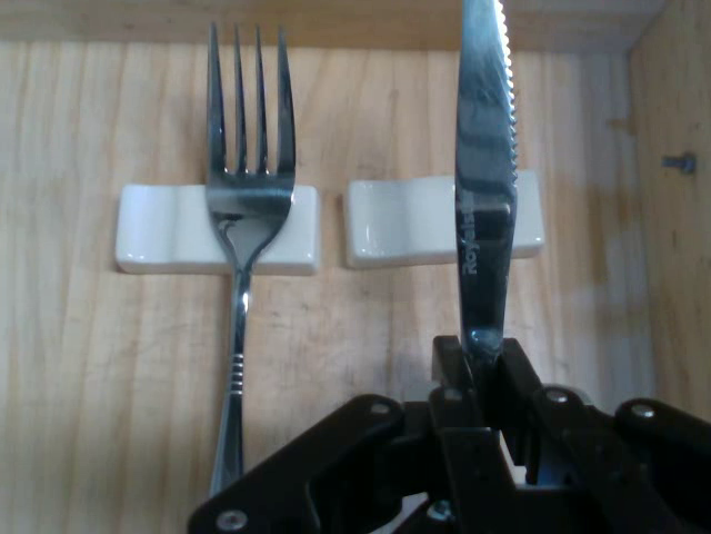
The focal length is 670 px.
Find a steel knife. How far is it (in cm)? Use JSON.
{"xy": [484, 190], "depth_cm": 16.1}
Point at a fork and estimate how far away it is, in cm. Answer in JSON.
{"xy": [246, 199], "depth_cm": 24.9}
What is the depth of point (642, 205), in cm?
27.4
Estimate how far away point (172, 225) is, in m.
0.252
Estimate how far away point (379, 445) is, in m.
0.129
